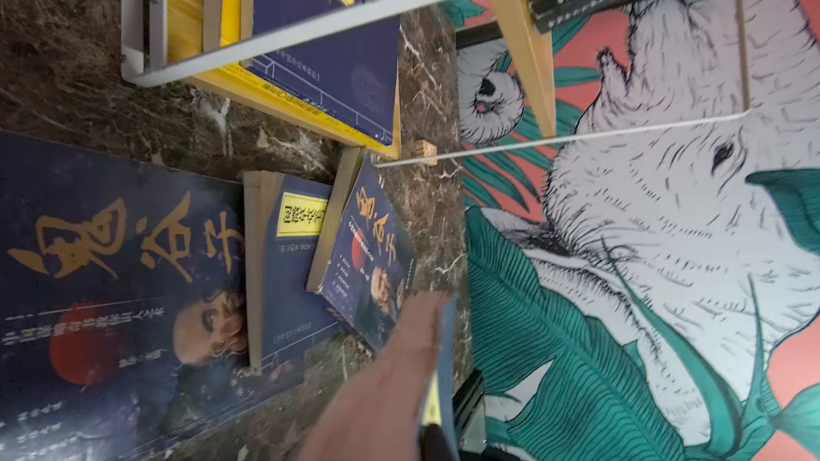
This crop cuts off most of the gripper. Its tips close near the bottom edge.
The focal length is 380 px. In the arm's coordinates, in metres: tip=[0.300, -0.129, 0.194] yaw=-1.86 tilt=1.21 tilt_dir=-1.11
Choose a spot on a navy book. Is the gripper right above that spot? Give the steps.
Navy book: pixel (80, 354)
Spot straight below the gripper: (49, 394)
Error right in the picture ≈ 0.008 m
Error up in the picture ≈ 0.014 m
Picture right, in the arm's axes = (cos(yaw), sin(yaw)) = (cos(-1.86), sin(-1.86)) = (-0.285, -0.958)
Picture up, in the arm's axes = (-sin(yaw), cos(yaw)) = (0.958, -0.285)
Move = error right * picture right + error up * picture up = 0.008 * (-0.285, -0.958) + 0.014 * (0.958, -0.285) = (0.011, -0.012) m
New position = tip + move = (0.300, -0.129) + (0.011, -0.012) = (0.311, -0.141) m
Distance to move = sqrt(0.011^2 + (-0.012)^2) = 0.016 m
Lined up (within 0.02 m)? 0.016 < 0.02, so yes
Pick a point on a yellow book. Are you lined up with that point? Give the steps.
Yellow book: pixel (228, 81)
Spot straight below the gripper: (49, 394)
Error right in the picture ≈ 0.053 m
Error up in the picture ≈ 0.164 m
Picture right, in the arm's axes = (cos(yaw), sin(yaw)) = (cos(-1.86), sin(-1.86)) = (-0.285, -0.958)
Picture up, in the arm's axes = (-sin(yaw), cos(yaw)) = (0.958, -0.285)
Move = error right * picture right + error up * picture up = 0.053 * (-0.285, -0.958) + 0.164 * (0.958, -0.285) = (0.142, -0.098) m
New position = tip + move = (0.300, -0.129) + (0.142, -0.098) = (0.442, -0.227) m
Distance to move = sqrt(0.142^2 + (-0.098)^2) = 0.173 m
Lined up (within 0.02 m)? 0.173 >= 0.02, so no
